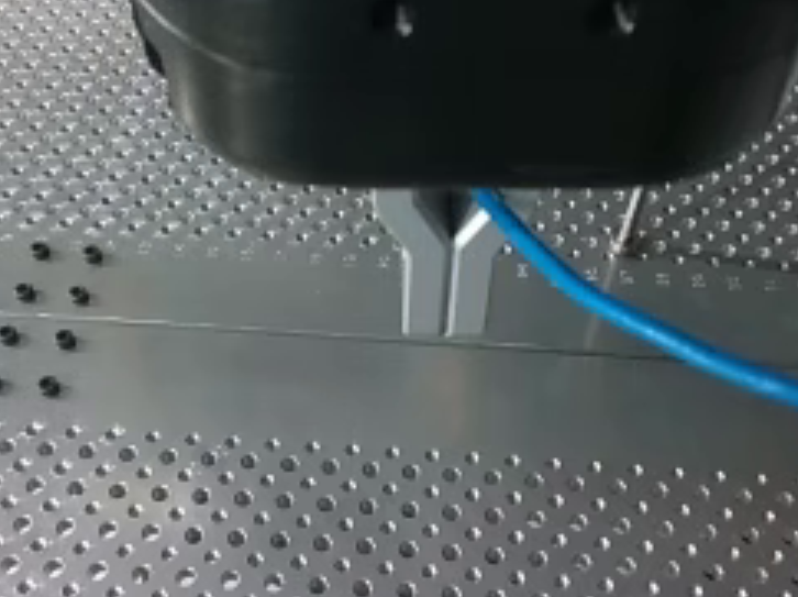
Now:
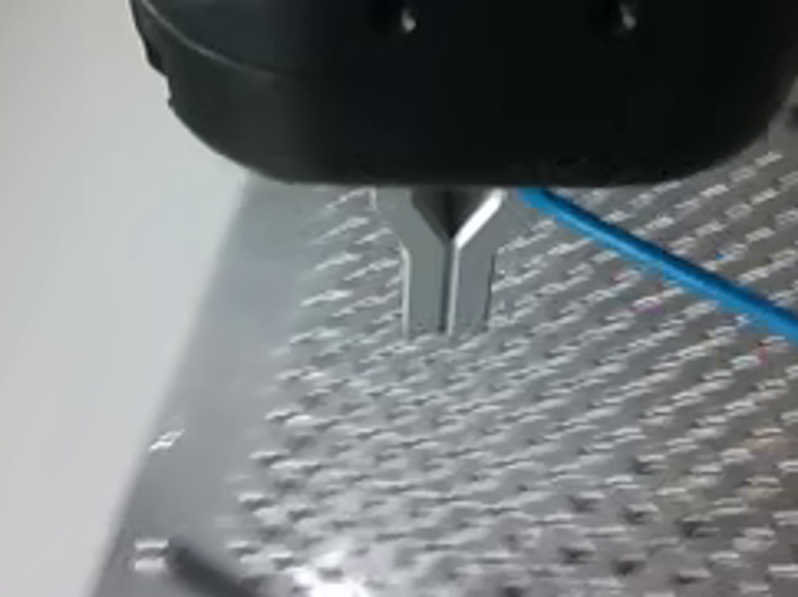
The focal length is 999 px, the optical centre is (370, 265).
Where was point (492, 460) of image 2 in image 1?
out of view
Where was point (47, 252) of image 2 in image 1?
out of view
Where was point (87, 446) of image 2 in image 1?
out of view
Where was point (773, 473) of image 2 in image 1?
out of view
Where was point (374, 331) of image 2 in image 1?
out of view
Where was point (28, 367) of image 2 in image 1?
out of view
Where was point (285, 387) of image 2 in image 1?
out of view
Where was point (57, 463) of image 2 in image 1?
out of view
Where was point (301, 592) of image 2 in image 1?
out of view
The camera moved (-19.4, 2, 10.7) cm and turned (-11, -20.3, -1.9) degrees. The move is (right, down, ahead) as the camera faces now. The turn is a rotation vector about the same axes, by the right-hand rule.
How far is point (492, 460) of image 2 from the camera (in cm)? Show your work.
Match in image 1: out of view, so can't triangulate
Estimated depth: about 40.4 cm
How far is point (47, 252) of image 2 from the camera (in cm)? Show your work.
Match in image 1: out of view, so can't triangulate
Estimated depth: about 52.6 cm
